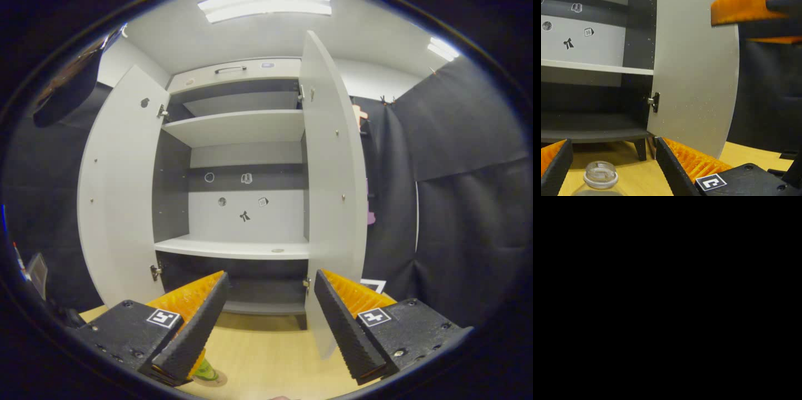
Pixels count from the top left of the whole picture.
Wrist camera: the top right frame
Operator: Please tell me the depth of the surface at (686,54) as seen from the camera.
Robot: 366 millimetres
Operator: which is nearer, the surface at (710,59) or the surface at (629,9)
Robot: the surface at (710,59)
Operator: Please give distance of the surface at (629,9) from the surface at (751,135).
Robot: 1079 millimetres
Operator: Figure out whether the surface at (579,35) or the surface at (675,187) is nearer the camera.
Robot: the surface at (675,187)
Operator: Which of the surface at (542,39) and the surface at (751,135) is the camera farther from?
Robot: the surface at (751,135)
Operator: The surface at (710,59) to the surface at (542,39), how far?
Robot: 547 millimetres
